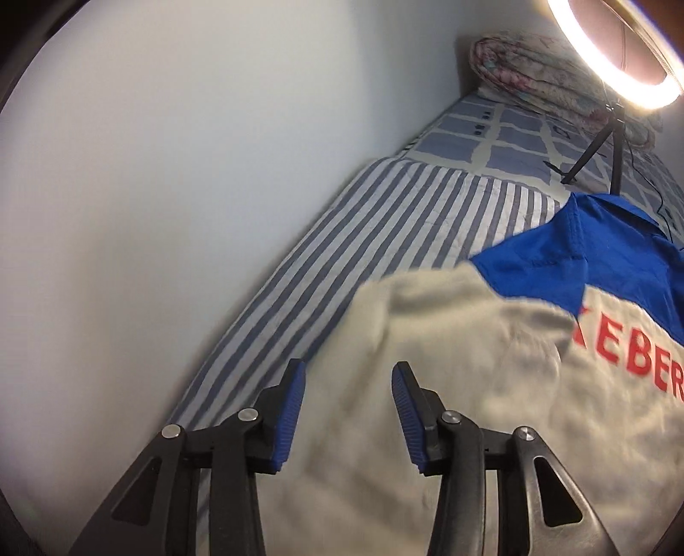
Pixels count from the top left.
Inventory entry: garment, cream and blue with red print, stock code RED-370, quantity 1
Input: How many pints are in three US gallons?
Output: 24 pints
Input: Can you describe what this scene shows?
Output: A gripper with two dark jaws is held over a cream and blue garment lying on a bed with striped and patterned fabric. A small black tripod and a ring-shaped light are at the upper right, with a bundle of floral fabric behind them. A plain pale wall runs along the left side.
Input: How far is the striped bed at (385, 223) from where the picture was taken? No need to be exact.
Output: 310 mm.
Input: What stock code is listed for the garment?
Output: RED-370
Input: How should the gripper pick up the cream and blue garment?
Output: Pinch a raised fold of the fabric gently between the jaws and lift slowly so it doesn't snag.
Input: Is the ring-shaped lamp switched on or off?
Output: Switched on
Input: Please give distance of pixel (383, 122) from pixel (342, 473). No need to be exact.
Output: 517 mm.
